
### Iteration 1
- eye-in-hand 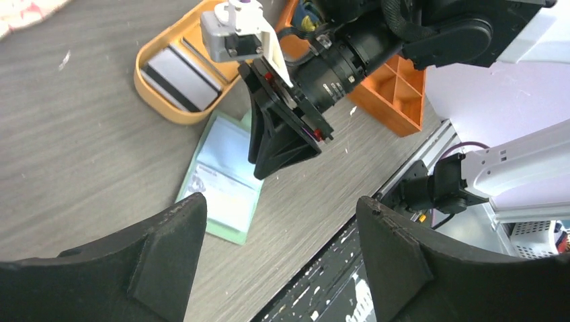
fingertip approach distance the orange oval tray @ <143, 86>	8 inches

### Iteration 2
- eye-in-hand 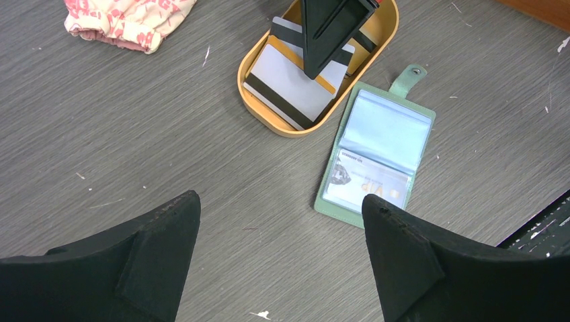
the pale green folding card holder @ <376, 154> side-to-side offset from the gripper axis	Right by 4 inches

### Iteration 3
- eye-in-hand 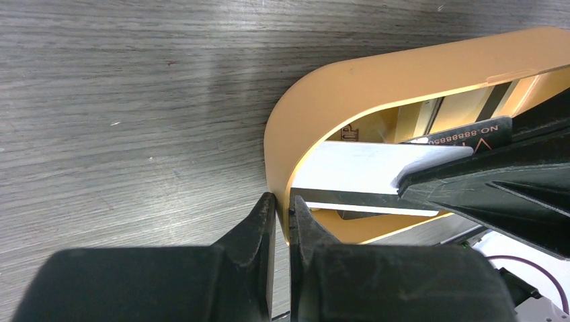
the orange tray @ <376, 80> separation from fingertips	3 inches
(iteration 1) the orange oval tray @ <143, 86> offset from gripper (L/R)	Left by 6 inches
